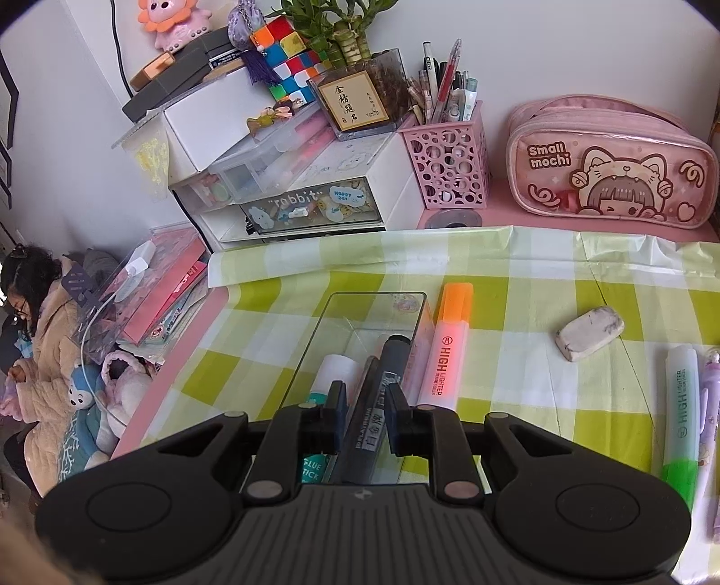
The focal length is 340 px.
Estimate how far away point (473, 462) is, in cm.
6.4
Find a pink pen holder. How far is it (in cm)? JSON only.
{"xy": [450, 167], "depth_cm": 29.4}
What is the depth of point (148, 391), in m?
0.32
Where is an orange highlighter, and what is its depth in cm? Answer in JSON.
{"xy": [450, 342], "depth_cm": 21.6}
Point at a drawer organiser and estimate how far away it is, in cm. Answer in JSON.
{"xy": [306, 203], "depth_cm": 27.9}
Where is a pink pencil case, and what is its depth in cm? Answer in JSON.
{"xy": [608, 171], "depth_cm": 20.5}
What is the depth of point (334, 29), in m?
0.23
